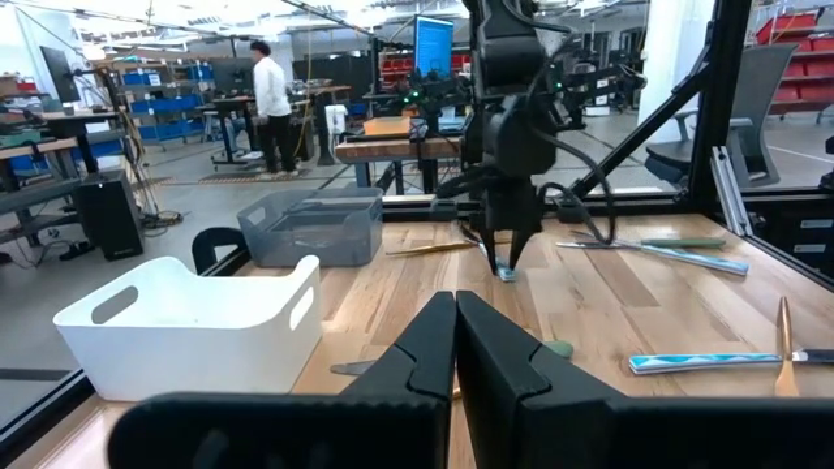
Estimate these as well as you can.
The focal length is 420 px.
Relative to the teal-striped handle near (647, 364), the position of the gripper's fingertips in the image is higher.
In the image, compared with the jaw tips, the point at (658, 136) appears higher.
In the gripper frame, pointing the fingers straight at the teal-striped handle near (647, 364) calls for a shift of 17.3cm right and 15.6cm down.
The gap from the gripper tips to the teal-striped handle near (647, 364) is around 30.1cm.
